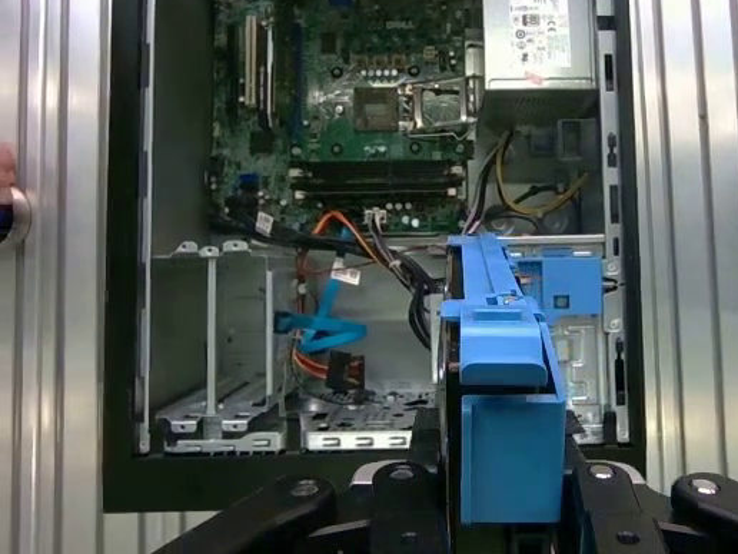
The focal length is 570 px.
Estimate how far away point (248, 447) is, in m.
0.373
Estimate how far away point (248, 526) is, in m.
0.094
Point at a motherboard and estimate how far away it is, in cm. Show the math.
Location: (341, 113)
Endpoints: (214, 105), (468, 111)
Apparent size = √((468 − 214)² + (111 − 105)²) = 254 px
Physical size ≈ 24.3 cm
Distance from the camera = focal length × physical size / apparent size = 570 × 24.3 / 254 = 54.5 cm
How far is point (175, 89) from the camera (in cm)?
44.0
